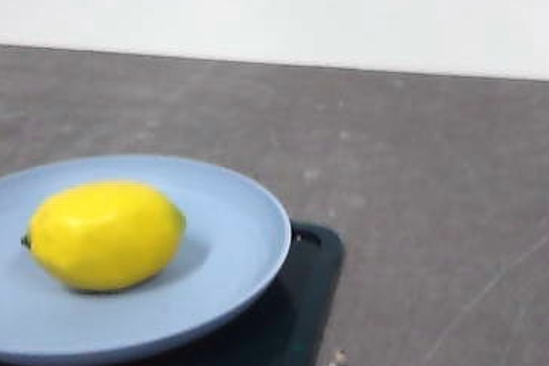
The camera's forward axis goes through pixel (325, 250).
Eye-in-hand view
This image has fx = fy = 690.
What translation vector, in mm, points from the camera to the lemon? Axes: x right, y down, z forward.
(-105, -7, 334)
